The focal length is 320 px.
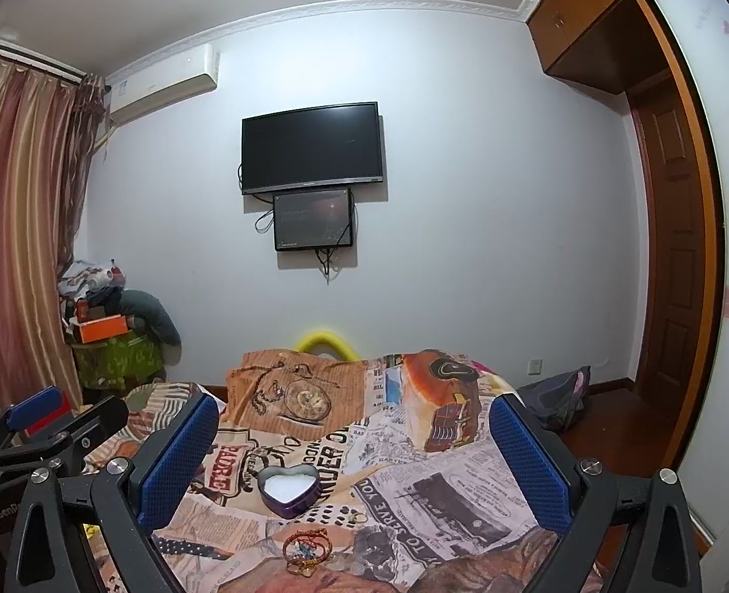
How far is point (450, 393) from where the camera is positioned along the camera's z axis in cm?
80.5

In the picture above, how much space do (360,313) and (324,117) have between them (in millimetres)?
1035

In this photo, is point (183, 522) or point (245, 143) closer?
point (183, 522)

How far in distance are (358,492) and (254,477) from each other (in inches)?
7.86

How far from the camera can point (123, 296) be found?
138.3 cm

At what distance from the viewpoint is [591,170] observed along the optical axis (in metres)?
1.470

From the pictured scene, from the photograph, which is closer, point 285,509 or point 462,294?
point 285,509

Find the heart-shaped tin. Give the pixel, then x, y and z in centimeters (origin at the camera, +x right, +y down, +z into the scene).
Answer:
(290, 488), at (-11.3, 29.6, 42.6)

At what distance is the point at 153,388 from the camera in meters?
1.102

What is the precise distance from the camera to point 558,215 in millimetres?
1525

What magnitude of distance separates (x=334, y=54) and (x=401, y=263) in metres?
1.263

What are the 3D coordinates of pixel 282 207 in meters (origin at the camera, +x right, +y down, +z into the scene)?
(-0.402, -0.442, 1.517)

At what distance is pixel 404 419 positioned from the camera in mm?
664

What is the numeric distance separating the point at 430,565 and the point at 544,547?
0.477 feet

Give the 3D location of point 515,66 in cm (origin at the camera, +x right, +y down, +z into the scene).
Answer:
(91.7, -137.7, 139.9)

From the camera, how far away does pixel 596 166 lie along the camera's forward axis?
1.462m

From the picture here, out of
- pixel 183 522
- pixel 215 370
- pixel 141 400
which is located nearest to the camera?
pixel 183 522

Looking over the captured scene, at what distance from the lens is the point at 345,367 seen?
102.1 centimetres
